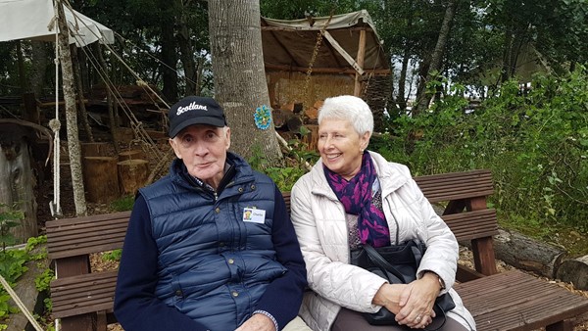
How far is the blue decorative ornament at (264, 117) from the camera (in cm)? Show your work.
Edges: (262, 104), (262, 130)
Real span: about 24.7 cm
Span in pixels = 130 - 104 = 26 px
Focal length: about 470 px
Distance = focal length * real span / span in pixels = 470 * 24.7 / 26 = 446.5 cm
